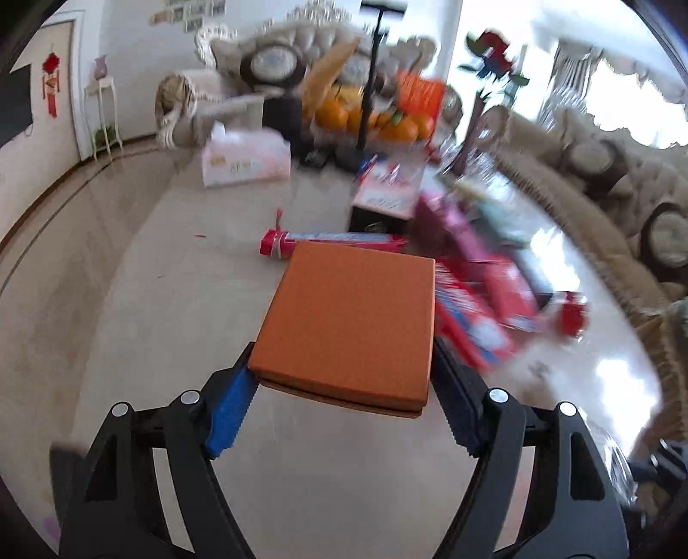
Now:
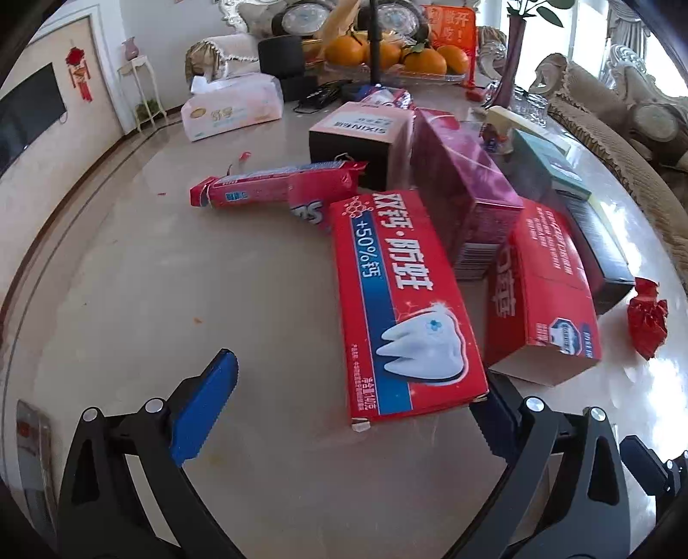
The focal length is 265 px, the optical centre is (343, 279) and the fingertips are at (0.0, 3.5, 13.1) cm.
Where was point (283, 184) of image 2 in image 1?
[351, 249]
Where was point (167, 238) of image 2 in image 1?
[231, 277]
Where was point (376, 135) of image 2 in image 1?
[397, 212]
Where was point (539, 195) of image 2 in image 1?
[494, 248]
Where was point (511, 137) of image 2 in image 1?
[473, 207]
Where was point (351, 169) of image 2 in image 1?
[399, 242]
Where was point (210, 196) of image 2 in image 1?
[281, 248]
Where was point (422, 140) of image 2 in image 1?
[425, 215]
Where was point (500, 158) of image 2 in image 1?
[469, 223]
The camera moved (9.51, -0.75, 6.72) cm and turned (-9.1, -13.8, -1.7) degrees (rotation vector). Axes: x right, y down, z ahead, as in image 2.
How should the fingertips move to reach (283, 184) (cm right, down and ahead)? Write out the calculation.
In image 1: (351, 249)
Lens distortion: small
With the camera's turn undone = (351, 249) rotated by (9.1, 13.8, 1.7) degrees = (420, 204)
Shift in x = 420 - 283 = 137 px
Pixels from centre = 420 - 343 = 77 px
Depth = (focal length × move right - pixels from centre × move ahead) / shift = (265 × 9.51 - 77 × 6.72) / 137 = (2520.15 - 517.44) / 137 = 2002.71 / 137 = 14.6 cm
Right of the camera ≈ -3.5 cm
Down from the camera ≈ -5.6 cm
From the fingertips = (right, down, depth) - fingertips = (-3.5, -5.6, 14.6) - (0.0, 3.5, 13.1) = (-3.5, -9.1, 1.5) cm
Between the fingers? no
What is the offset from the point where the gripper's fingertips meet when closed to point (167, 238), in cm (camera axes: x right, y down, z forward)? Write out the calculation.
In image 1: (231, 277)
Lens distortion: too large to triangulate
Depth by eye ≈ 17.3 cm
Right of the camera ≈ -13.9 cm
Down from the camera ≈ -3.2 cm
From the fingertips = (right, down, depth) - fingertips = (-13.9, -3.2, 17.3) - (0.0, 3.5, 13.1) = (-13.9, -6.7, 4.2) cm
Between the fingers? no
